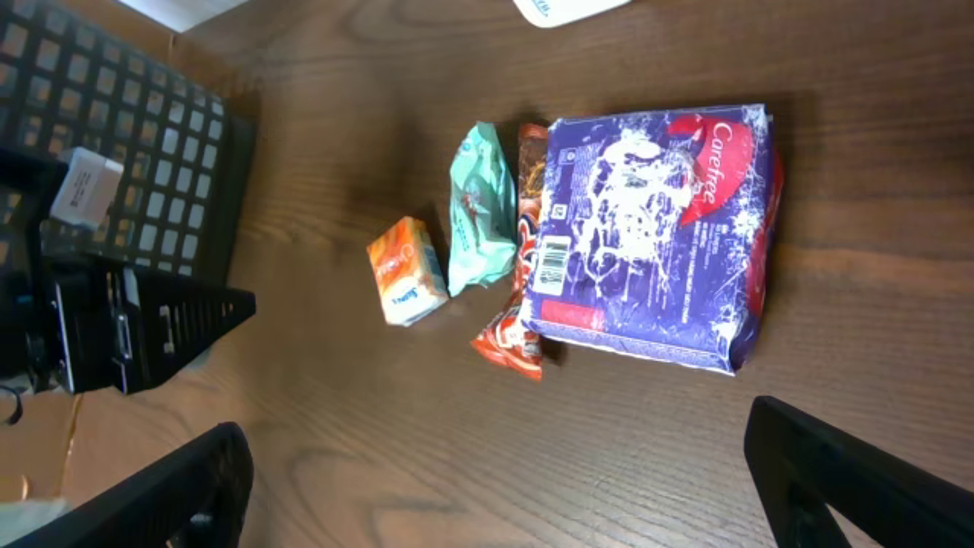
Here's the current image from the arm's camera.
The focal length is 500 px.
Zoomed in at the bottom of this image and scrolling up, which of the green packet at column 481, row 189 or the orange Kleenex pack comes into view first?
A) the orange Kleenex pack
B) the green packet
A
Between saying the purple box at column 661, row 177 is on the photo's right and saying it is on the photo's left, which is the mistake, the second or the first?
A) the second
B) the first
A
